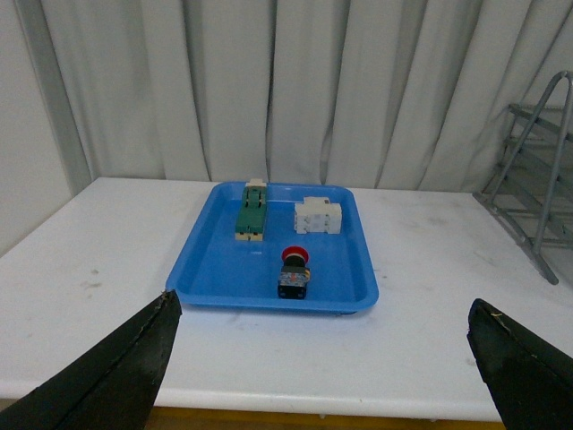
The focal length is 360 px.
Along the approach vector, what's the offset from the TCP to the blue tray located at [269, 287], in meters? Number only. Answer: 0.300
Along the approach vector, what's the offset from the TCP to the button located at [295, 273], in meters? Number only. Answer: 0.287
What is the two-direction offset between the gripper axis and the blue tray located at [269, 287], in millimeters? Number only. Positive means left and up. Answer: 31, -254
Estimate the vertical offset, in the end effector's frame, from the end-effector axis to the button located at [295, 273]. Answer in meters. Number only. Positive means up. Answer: -0.221
